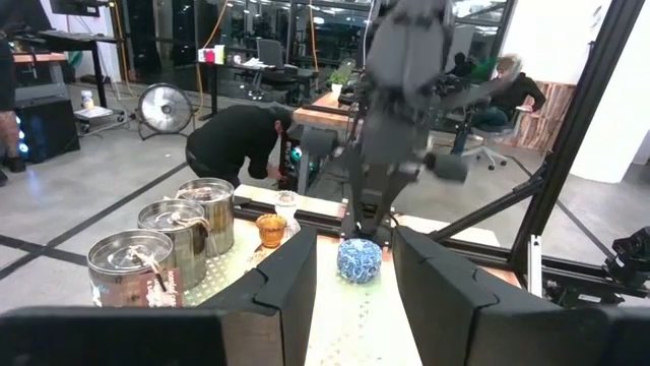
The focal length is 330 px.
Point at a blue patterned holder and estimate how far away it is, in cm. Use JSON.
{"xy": [360, 252], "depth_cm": 46.5}
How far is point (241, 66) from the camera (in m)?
4.494
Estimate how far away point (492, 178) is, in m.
3.774
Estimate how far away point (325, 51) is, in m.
4.784
